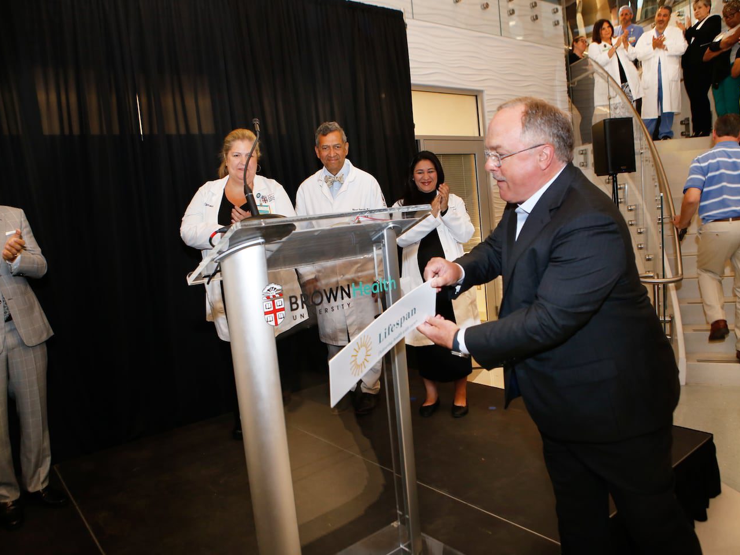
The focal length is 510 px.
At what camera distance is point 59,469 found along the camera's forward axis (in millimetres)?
3134

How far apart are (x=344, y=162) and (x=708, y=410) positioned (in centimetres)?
308

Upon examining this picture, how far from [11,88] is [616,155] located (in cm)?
460

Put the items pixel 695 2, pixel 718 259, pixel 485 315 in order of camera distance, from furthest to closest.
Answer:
pixel 695 2 > pixel 485 315 > pixel 718 259

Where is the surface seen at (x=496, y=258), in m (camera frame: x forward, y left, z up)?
(1.88, -0.47, 0.07)

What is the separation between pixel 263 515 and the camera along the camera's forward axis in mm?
1323

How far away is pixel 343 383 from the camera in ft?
3.86

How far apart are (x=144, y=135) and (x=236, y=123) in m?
0.67

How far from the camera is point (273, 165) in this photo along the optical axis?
401 centimetres

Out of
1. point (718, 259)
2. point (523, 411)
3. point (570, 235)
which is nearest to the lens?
point (570, 235)

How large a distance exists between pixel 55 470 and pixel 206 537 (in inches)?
59.5

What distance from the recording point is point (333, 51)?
171 inches

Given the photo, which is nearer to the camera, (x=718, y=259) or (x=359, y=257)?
(x=359, y=257)

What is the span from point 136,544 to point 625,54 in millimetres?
7370

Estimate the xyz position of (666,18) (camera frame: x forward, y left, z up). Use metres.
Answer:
(6.71, -3.91, 3.41)

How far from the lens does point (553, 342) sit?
53.5 inches

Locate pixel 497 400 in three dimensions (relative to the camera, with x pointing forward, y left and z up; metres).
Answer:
(3.55, -0.89, -0.85)

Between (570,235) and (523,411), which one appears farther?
(523,411)

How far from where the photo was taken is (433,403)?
11.2 ft

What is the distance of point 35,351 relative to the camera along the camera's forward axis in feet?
8.65

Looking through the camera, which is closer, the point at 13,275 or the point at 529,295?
the point at 529,295

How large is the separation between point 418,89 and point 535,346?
4.30 meters

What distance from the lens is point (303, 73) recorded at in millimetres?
4183
